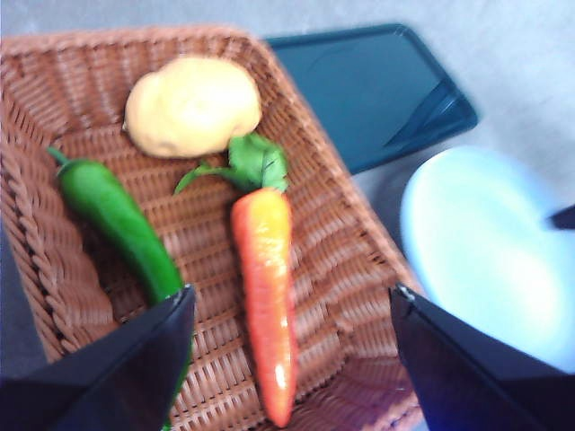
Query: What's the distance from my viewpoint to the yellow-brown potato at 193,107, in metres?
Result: 0.262 m
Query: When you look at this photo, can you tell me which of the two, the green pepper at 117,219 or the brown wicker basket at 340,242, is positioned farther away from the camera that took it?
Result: the brown wicker basket
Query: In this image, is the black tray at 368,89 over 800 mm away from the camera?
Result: no
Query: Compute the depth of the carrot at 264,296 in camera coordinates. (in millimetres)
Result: 254 mm
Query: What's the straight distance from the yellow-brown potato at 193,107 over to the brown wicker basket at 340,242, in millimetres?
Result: 133 mm
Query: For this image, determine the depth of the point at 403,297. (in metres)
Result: 0.103 m
